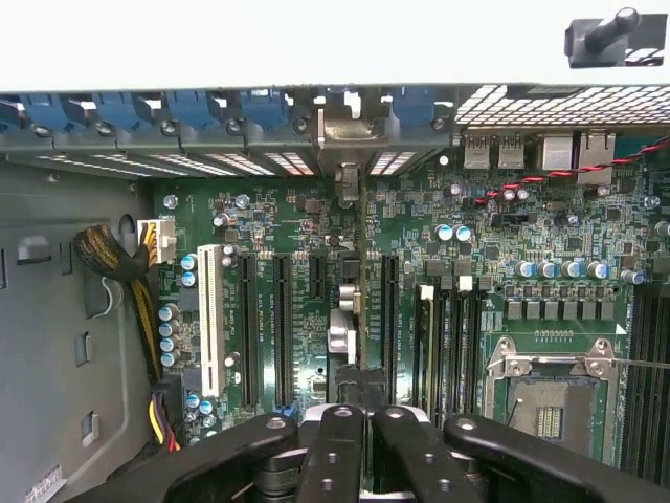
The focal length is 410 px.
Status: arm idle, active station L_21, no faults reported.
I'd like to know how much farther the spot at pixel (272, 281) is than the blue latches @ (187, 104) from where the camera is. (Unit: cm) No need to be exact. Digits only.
13
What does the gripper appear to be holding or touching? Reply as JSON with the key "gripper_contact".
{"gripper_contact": "a thin upright part seen edge-on"}
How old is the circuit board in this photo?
The photo can't tell us how old the board is.
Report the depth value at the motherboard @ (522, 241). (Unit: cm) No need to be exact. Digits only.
23
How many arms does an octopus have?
Eight
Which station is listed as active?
L_21
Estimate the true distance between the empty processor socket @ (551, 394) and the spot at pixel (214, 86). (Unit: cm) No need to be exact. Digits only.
25
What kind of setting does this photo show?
Inside an open computer case
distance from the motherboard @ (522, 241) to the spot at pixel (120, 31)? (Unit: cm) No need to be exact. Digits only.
22
